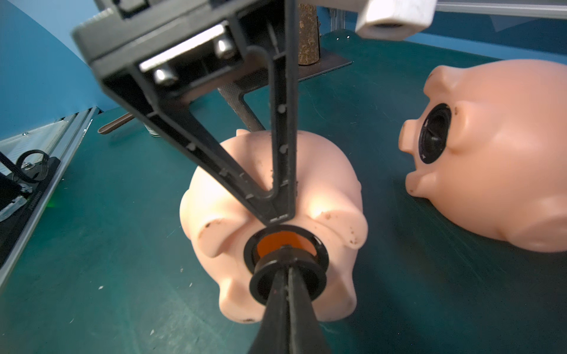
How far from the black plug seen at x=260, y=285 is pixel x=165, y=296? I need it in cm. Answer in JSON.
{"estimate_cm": 12.2}
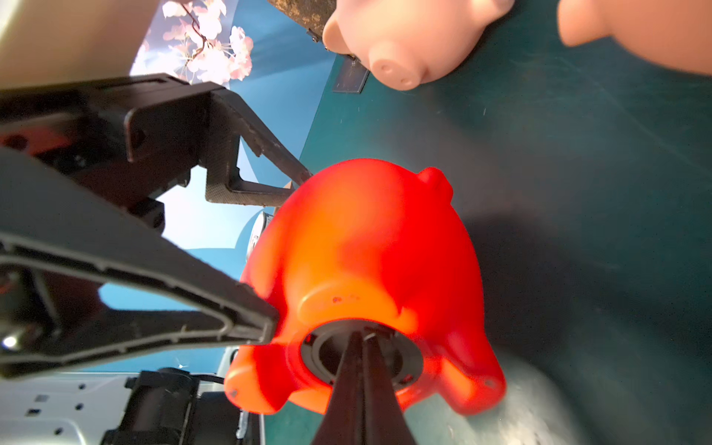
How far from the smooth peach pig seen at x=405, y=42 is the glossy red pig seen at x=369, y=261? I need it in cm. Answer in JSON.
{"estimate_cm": 14.8}
